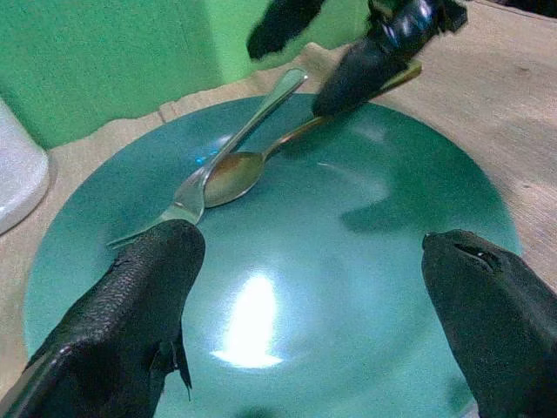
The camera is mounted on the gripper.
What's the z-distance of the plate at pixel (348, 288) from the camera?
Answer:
about 17.2 centimetres
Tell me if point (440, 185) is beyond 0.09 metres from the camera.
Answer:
yes
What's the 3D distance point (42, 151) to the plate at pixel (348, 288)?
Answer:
about 25.2 centimetres
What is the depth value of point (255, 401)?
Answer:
about 13.8 centimetres
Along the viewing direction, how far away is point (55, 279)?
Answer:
about 17.2 centimetres
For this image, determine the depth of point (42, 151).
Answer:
about 27.1 centimetres
